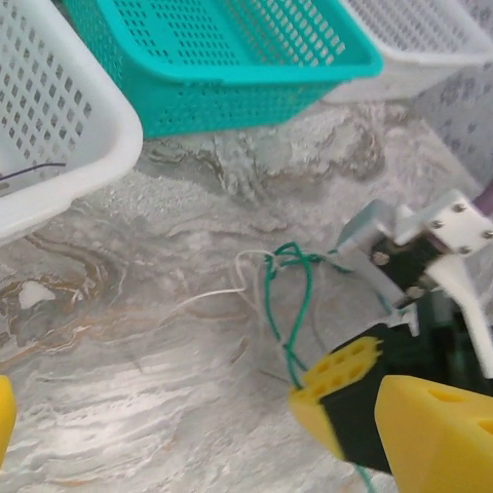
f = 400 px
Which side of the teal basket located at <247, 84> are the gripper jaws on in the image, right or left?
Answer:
left
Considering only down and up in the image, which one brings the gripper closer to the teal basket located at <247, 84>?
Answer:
up
